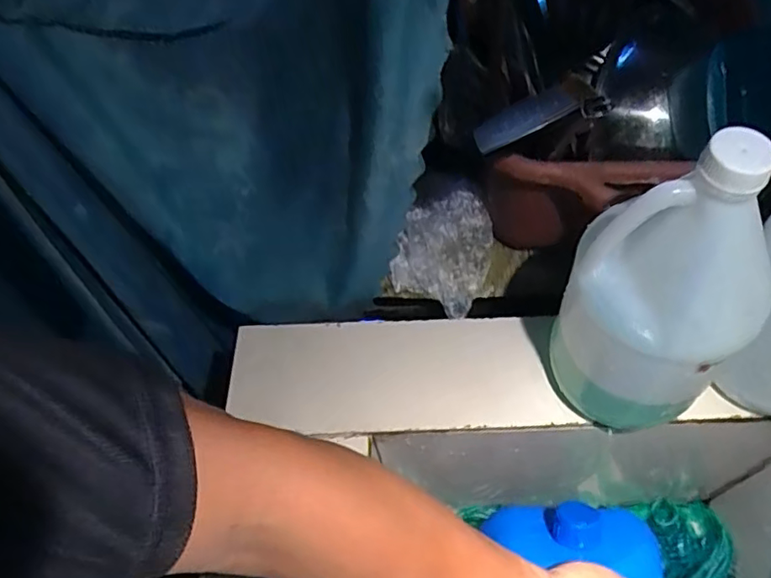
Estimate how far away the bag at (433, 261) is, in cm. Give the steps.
Opposite edges: (467, 189), (428, 298)
True span: about 14.2 cm
Span in the image = sqrt((467 - 428)^2 + (298 - 189)^2) = 116 px
Focal length: about 580 px
Distance from the camera = focal length * true span / span in the image = 580 * 14.2 / 116 = 71.0 cm
